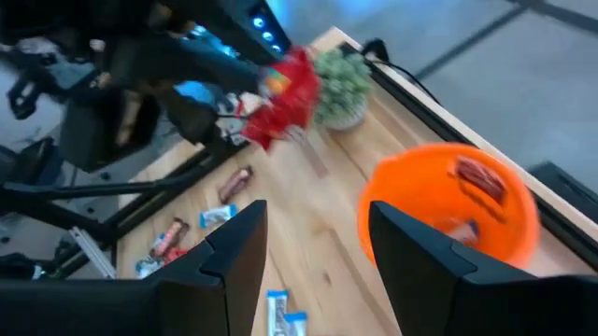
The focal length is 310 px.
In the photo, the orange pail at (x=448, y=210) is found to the right of the gripper.
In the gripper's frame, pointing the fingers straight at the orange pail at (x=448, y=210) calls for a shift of 19 centimetres right and 15 centimetres down.
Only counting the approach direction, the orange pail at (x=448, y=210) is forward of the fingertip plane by 27 centimetres.
